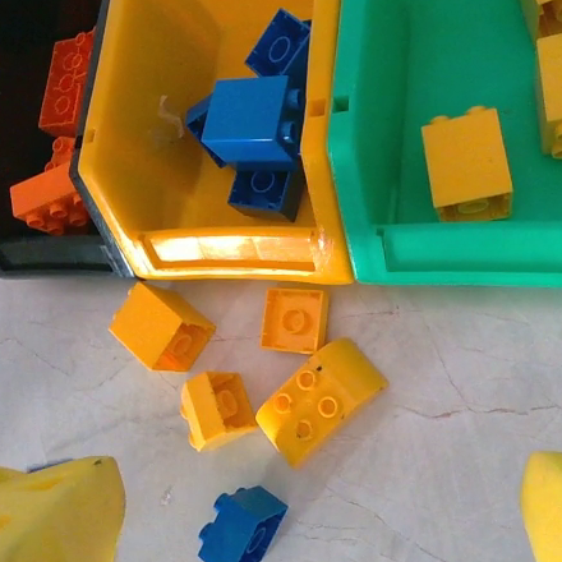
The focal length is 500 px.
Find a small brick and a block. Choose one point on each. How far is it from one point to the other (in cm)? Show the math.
Small brick: at (216, 408), depth ~ 23.7 cm
Block: at (161, 325), depth ~ 25.8 cm
Difference across the image ~ 5.0 cm
Depth difference = 25.8 - 23.7 = 2.1 cm
Distance = sqrt(difference across the image**2 + depth difference**2) = sqrt(5.0**2 + 2.1**2) = 5.4 cm
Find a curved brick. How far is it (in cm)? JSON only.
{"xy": [321, 399], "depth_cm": 23.0}
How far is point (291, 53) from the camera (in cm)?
23.6
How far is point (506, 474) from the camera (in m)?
0.213
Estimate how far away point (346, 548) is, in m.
0.233
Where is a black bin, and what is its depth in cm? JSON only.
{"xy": [37, 256], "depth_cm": 29.5}
